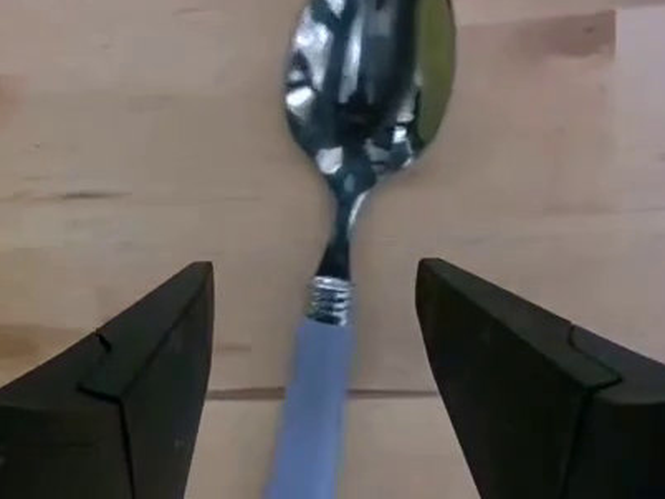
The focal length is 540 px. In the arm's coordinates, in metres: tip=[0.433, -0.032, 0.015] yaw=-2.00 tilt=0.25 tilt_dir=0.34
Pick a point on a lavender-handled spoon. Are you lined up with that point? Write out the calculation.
Lavender-handled spoon: at (364, 86)
Spot straight below the gripper: (333, 262)
Error right in the image ≈ 0.006 m
Error up in the image ≈ 0.041 m
Image right, in the arm's axes = (cos(yaw), sin(yaw)) = (cos(-2.00), sin(-2.00)) = (-0.416, -0.909)
Image up, in the arm's axes = (-sin(yaw), cos(yaw)) = (0.909, -0.416)
Move = error right × image right + error up × image up = 0.006 × (-0.416, -0.909) + 0.041 × (0.909, -0.416) = (0.035, -0.023) m
Target = tip + move = (0.433, -0.032) + (0.035, -0.023) = (0.468, -0.055) m
Length of the move = √(0.035² + (-0.023)²) = 0.042 m
Lined up (within 0.02 m)? 0.042 ≥ 0.02, so no
